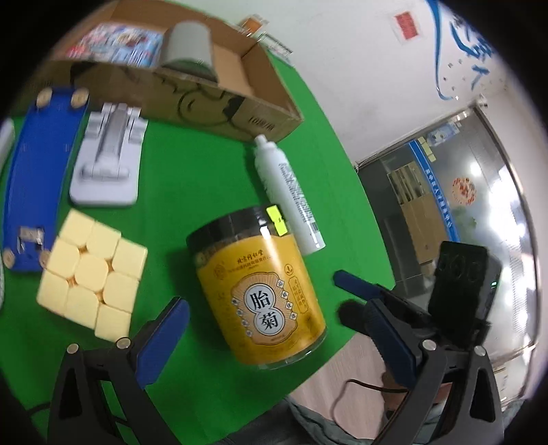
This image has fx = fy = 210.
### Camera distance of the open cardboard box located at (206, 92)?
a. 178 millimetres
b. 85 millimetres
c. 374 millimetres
a

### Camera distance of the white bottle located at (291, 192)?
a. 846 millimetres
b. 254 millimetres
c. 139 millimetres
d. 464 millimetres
b

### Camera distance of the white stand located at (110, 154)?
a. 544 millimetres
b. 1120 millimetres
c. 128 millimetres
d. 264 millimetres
c

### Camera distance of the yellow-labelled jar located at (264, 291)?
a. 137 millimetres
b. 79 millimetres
a

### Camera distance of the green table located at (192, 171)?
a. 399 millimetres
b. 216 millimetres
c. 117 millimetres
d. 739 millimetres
b

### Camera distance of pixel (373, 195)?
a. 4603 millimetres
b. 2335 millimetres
b

